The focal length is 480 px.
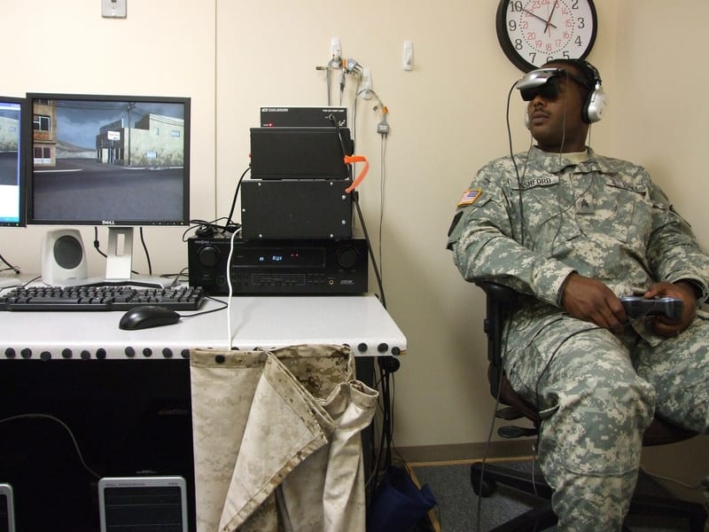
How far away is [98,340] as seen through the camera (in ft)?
2.72

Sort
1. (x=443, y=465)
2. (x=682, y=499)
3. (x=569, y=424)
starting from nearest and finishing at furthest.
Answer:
(x=569, y=424), (x=682, y=499), (x=443, y=465)

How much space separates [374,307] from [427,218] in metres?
0.71

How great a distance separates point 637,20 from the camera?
1.69 m

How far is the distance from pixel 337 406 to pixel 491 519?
37.7 inches

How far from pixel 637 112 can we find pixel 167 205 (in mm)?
1610

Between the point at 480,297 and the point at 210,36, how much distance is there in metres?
1.32

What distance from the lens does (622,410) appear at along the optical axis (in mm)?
920

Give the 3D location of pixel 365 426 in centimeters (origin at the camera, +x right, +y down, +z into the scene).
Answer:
(2, 27, 80)

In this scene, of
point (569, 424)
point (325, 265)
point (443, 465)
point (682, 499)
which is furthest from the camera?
point (443, 465)

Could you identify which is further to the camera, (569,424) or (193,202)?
(193,202)

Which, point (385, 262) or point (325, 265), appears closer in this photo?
point (325, 265)

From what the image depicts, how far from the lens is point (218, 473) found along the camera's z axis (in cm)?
81

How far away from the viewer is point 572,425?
936 millimetres

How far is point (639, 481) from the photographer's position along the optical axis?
162 cm

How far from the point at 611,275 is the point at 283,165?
910 millimetres

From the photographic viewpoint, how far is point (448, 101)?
1719 millimetres

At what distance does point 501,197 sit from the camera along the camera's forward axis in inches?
52.8

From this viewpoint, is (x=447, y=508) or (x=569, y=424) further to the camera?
(x=447, y=508)

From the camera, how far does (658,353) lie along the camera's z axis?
115 centimetres

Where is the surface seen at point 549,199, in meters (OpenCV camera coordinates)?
(0.55, -0.19, 1.35)

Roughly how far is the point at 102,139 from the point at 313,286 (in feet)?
2.21

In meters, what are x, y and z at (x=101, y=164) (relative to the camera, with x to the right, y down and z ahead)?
(-0.66, -0.27, 1.25)
